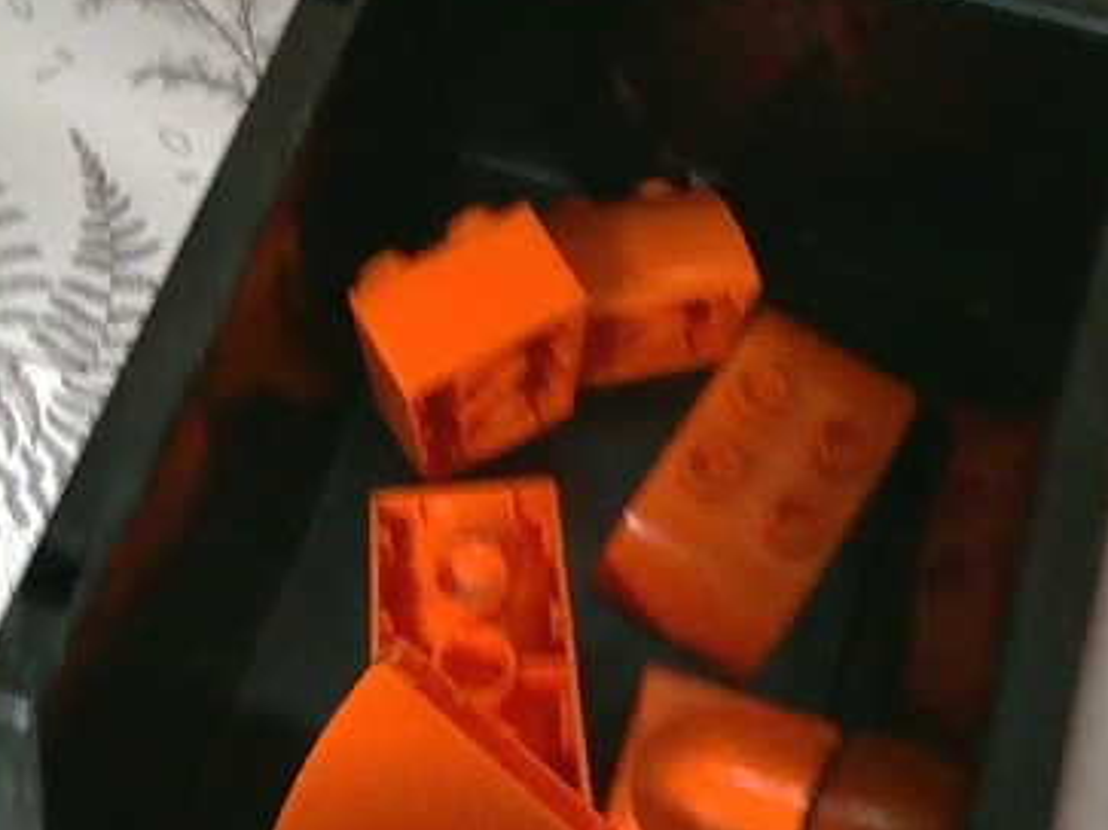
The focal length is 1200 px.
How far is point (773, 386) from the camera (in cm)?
20.3
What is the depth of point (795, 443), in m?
0.20
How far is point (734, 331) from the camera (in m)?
0.21
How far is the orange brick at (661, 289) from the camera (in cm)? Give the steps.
Actual span ≈ 3.3 cm
Opposite edges: (641, 189), (679, 372)
Span in pixels = sqrt((679 - 641)^2 + (372 - 189)^2) = 187 px
Depth = focal length * actual span / span in pixels = 1200 * 3.3 / 187 = 21.2 cm
